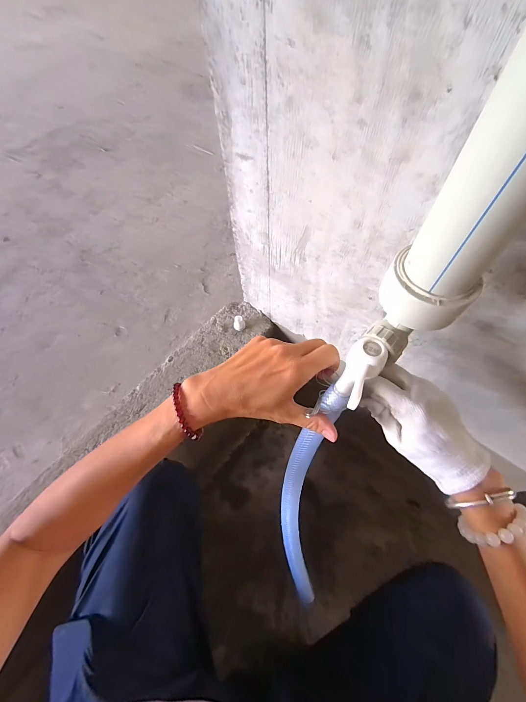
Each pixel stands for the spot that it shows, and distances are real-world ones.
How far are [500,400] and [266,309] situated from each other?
1.295 ft

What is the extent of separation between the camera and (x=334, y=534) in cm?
71.1

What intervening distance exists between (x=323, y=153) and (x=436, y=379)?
32.0 centimetres

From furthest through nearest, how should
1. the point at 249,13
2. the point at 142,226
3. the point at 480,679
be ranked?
the point at 142,226
the point at 480,679
the point at 249,13

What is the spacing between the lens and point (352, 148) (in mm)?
262

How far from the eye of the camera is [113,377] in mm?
886

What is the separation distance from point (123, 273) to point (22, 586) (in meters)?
1.069

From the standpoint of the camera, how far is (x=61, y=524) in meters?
0.243

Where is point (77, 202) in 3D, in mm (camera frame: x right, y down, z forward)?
(-834, -667, 1272)

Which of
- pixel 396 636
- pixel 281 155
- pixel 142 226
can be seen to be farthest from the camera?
pixel 142 226

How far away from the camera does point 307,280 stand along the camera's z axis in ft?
1.400

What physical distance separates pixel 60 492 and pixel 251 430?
0.585 m

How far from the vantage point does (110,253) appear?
117.9 centimetres

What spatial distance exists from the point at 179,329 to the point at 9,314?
657mm

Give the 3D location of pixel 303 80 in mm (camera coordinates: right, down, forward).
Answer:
(36, -238, 250)

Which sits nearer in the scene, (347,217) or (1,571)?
(1,571)

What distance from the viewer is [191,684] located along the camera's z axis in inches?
14.33

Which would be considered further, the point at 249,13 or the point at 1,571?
the point at 249,13

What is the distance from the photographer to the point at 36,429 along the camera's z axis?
0.803 m

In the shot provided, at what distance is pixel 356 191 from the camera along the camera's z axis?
0.288m

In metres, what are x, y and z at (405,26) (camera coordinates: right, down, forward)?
(0.095, -0.216, 0.188)

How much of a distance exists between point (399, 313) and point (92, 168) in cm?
170.5

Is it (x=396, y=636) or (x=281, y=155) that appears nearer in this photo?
(x=281, y=155)
